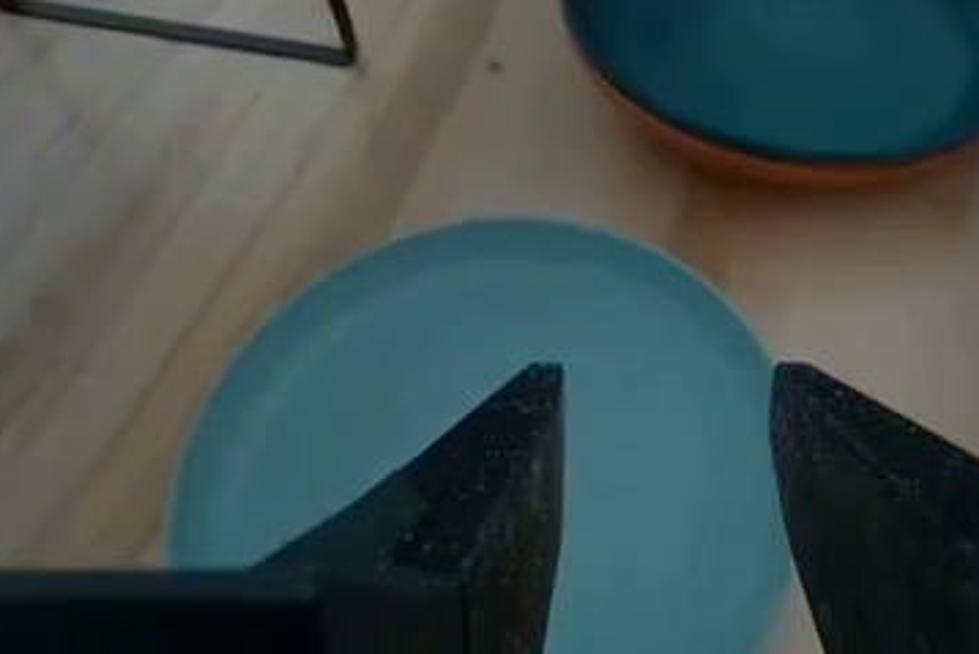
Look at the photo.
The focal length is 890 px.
Q1. I need the approach-axis distance from the fingertips to the orange plate at (772, 171). A rough figure will do.
A1. About 0.23 metres.

Q2. By how much, and which way, is the orange plate at (772, 171) off to the side of the gripper? A rough figure will do.
A2. 0.05 metres right.

